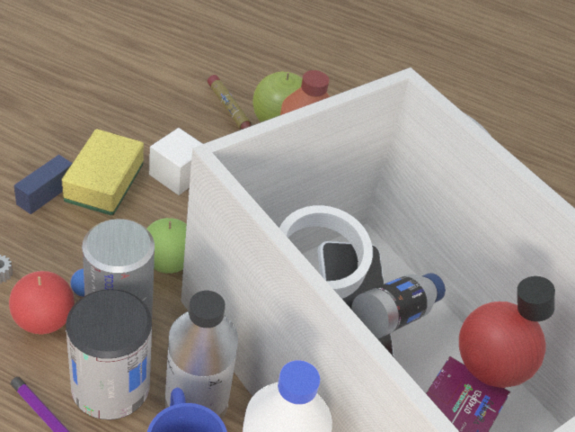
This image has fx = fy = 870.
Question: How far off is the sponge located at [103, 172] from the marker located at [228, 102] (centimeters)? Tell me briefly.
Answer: Roughly 22.0 centimeters in a straight line.

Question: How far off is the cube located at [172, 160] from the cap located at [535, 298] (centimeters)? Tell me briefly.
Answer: Roughly 44.5 centimeters in a straight line.

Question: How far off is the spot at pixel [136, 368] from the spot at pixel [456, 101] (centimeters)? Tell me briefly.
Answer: Roughly 65.5 centimeters in a straight line.

